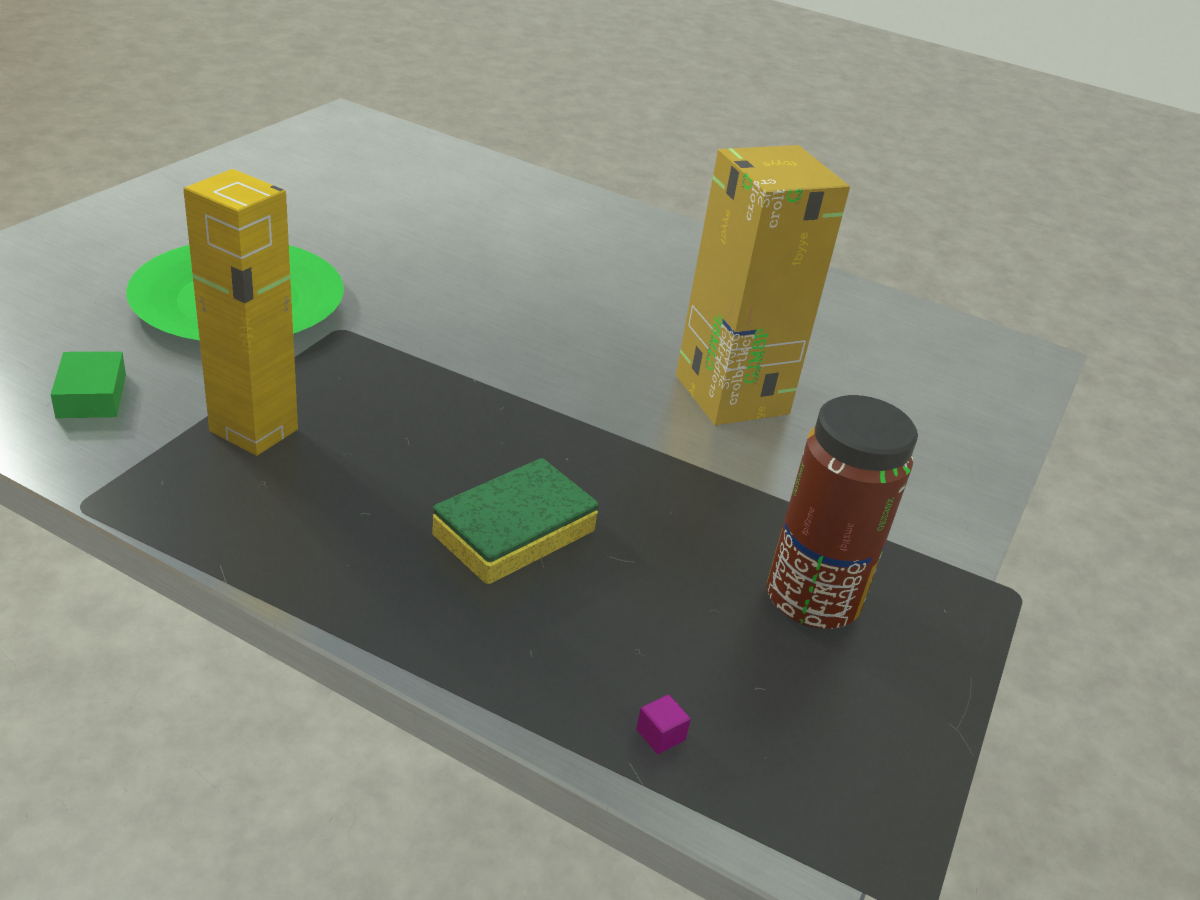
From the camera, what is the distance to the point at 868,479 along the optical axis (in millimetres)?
629

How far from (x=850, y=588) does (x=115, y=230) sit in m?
0.709

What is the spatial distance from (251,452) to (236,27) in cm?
363.5

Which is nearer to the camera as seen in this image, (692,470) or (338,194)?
(692,470)

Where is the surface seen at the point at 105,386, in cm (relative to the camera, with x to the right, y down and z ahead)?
(-33.9, -4.3, 78.5)

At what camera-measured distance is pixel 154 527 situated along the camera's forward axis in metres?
0.708

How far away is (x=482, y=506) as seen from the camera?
2.367ft

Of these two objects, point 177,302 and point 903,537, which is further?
point 177,302

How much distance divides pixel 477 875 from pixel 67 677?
674mm

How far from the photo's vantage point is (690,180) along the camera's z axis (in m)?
3.353

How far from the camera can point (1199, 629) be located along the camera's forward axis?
203.2 centimetres

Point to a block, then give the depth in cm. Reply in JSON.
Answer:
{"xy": [663, 724], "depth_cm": 60.5}

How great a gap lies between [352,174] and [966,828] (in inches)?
48.08

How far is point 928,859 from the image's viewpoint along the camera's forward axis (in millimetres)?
581

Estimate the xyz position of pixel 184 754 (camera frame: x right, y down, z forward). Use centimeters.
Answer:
(-57.2, 41.9, 157.7)

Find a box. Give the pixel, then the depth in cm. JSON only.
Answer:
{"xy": [758, 280], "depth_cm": 79.7}

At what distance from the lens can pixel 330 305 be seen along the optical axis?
0.915m

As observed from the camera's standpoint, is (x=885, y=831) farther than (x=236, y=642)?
No

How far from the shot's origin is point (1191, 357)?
2842mm
